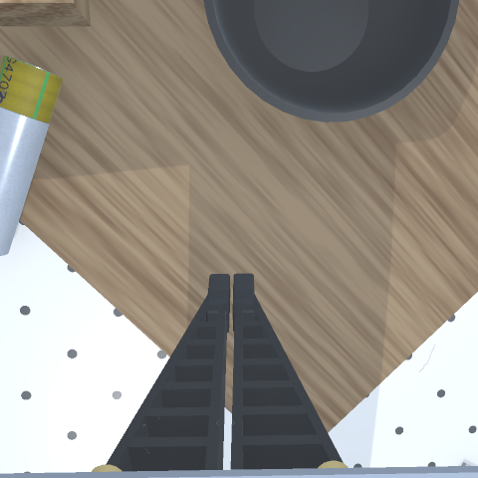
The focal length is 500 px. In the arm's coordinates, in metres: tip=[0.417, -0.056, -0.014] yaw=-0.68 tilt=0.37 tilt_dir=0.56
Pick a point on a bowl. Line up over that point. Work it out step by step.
Bowl: at (332, 51)
Where the gripper would land: (216, 245)
Offset right in the picture ≈ 0.048 m
Offset up in the picture ≈ 0.077 m
Picture right, in the arm's axes = (cos(yaw), sin(yaw)) = (cos(-0.68), sin(-0.68)) = (0.778, -0.629)
Picture up, in the arm's axes = (-sin(yaw), cos(yaw)) = (0.629, 0.778)
Move = offset right · picture right + offset up · picture up = 0.048 · (0.778, -0.629) + 0.077 · (0.629, 0.778) = (0.086, 0.030) m
New position = tip + move = (0.417, -0.056) + (0.086, 0.030) = (0.503, -0.026) m
Length of the move = √(0.086² + 0.030²) = 0.091 m
Already lined up (within 0.02 m)? 0.091 ≥ 0.02, so no
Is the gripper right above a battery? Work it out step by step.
Battery: at (5, 157)
Where the gripper would land: (216, 245)
Offset right in the picture ≈ -0.075 m
Offset up in the picture ≈ 0.037 m
Picture right, in the arm's axes = (cos(yaw), sin(yaw)) = (cos(-0.68), sin(-0.68)) = (0.778, -0.629)
Picture up, in the arm's axes = (-sin(yaw), cos(yaw)) = (0.629, 0.778)
Move = offset right · picture right + offset up · picture up = -0.075 · (0.778, -0.629) + 0.037 · (0.629, 0.778) = (-0.035, 0.076) m
New position = tip + move = (0.417, -0.056) + (-0.035, 0.076) = (0.382, 0.020) m
Length of the move = √((-0.035)² + 0.076²) = 0.084 m
Lined up (within 0.02 m)? 0.084 ≥ 0.02, so no
